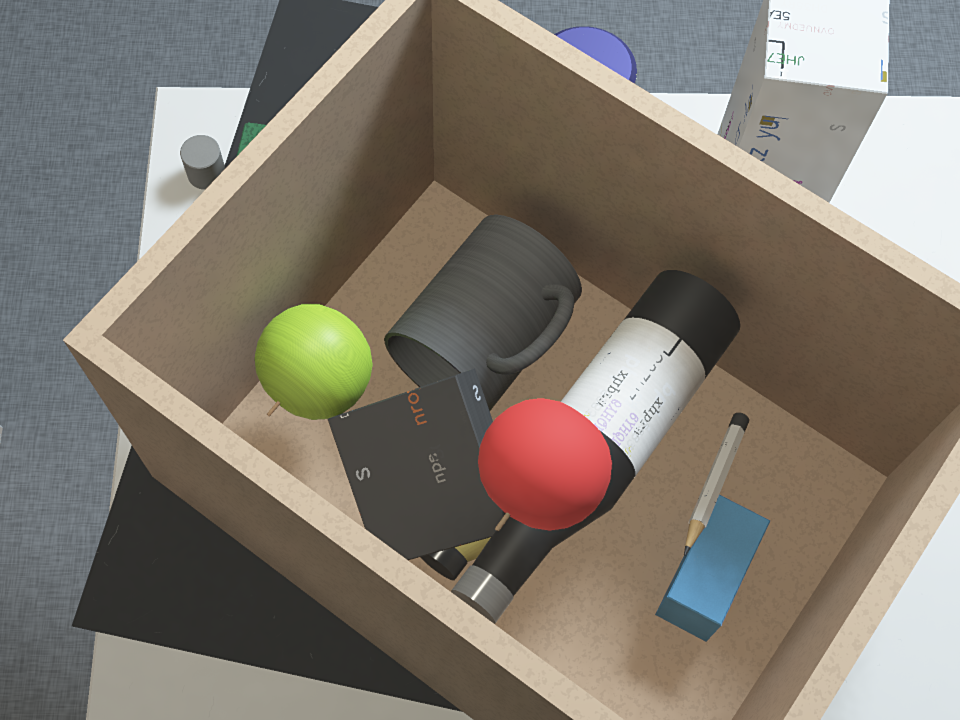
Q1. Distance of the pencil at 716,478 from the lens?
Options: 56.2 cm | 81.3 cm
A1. 81.3 cm

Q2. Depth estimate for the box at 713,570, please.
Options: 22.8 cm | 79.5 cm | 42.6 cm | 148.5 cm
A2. 79.5 cm

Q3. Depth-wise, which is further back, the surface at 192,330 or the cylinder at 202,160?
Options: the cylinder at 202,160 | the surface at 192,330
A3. the cylinder at 202,160

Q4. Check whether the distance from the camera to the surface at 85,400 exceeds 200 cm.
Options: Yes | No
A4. No

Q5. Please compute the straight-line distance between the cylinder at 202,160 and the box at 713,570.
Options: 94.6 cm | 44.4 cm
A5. 44.4 cm

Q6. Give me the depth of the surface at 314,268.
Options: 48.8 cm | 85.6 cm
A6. 85.6 cm

